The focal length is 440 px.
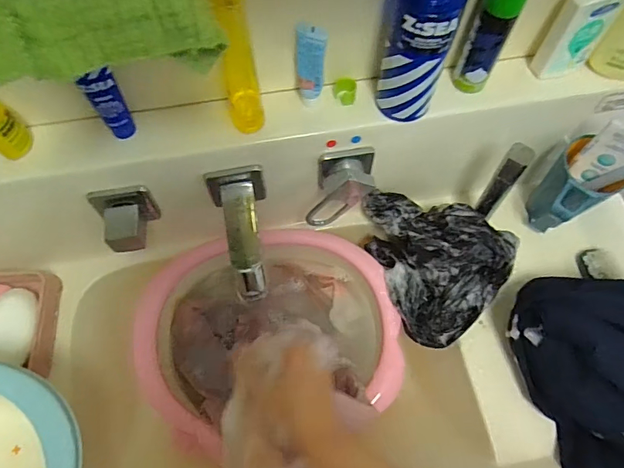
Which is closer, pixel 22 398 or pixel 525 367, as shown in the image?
pixel 22 398

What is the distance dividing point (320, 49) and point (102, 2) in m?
0.20

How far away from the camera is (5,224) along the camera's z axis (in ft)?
1.87

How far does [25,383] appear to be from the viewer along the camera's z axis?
0.40 m

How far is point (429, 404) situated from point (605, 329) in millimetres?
242

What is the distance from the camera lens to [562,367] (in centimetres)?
44.7

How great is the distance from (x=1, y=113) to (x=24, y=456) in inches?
13.84

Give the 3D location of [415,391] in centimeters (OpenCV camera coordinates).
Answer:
(14.2, 21.7, 60.2)

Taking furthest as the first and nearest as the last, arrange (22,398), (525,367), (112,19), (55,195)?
(55,195) > (525,367) > (22,398) > (112,19)

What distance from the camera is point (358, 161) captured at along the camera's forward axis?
0.47m

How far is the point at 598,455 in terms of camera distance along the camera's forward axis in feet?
1.44

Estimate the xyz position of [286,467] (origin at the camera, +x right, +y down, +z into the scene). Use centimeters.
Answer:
(-2.1, 19.8, 37.2)

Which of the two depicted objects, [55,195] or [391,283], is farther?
[55,195]

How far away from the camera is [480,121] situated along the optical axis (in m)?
0.57

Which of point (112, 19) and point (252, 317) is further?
point (252, 317)

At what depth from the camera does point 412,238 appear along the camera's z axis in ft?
1.65

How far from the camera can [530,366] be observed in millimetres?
470

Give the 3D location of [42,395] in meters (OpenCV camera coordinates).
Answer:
(-0.247, 0.148, 0.402)

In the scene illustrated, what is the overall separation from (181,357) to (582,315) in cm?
45.7

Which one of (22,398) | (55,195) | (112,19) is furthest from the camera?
(55,195)

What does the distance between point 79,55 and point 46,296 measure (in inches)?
14.31

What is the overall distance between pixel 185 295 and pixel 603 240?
537mm

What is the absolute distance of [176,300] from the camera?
570mm
